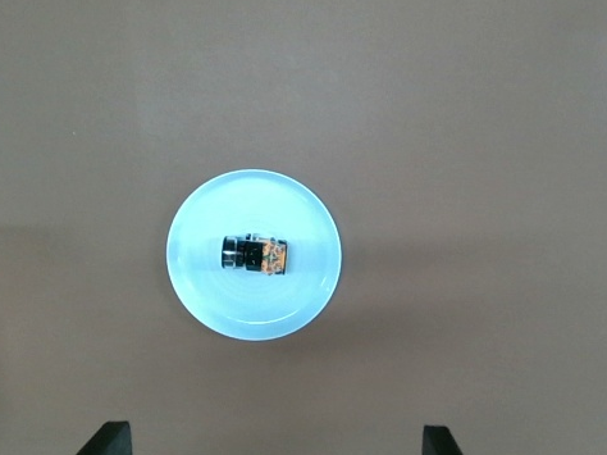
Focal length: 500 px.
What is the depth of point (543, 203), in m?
0.539
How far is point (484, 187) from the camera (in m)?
0.534
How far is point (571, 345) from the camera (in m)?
0.572
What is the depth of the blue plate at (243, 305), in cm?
53.2
